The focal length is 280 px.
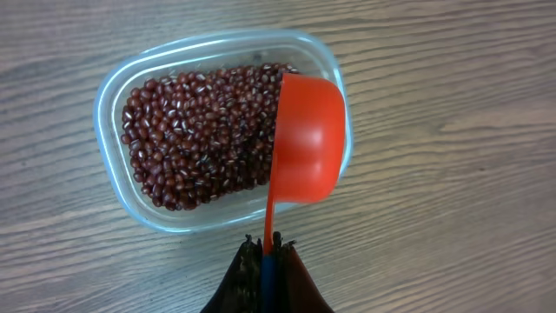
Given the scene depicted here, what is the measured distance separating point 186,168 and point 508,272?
16.25 inches

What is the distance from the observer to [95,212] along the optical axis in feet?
0.765

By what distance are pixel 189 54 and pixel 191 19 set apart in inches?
3.25

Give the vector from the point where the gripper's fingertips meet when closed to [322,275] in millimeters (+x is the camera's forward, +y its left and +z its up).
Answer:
(195, -49, -89)

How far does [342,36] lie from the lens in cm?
26.7

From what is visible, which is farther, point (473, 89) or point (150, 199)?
point (473, 89)

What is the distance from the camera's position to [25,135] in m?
0.216

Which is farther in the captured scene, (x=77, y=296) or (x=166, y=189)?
(x=77, y=296)

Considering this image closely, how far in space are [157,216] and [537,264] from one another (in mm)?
464

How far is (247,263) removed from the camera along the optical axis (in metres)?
0.074

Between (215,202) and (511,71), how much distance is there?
0.359 meters

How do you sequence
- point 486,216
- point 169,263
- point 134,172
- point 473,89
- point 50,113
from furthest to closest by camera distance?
point 486,216, point 473,89, point 169,263, point 50,113, point 134,172

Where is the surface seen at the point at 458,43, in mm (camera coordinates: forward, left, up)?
(299, -195, 120)

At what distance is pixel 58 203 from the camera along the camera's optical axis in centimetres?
22.6

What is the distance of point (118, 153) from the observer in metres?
0.167

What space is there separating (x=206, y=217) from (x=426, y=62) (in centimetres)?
26.7

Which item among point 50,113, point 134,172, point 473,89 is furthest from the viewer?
point 473,89

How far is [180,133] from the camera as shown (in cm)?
19.5

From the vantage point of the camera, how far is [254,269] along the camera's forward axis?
0.072m

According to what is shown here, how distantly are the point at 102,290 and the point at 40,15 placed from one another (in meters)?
0.226

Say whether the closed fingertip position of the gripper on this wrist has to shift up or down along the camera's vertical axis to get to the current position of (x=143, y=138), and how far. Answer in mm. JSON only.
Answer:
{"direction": "up", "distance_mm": 45}

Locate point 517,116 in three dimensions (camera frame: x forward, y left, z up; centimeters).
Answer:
(32.9, -28.5, 4.6)

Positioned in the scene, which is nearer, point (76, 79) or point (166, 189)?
point (166, 189)

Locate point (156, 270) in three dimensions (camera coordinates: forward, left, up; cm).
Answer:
(25.0, 10.6, -10.3)

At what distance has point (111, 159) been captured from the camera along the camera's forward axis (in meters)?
0.164

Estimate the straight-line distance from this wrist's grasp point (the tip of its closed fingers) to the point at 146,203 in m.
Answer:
0.115

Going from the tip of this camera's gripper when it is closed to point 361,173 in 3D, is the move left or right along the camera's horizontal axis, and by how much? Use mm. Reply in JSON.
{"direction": "right", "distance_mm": 88}
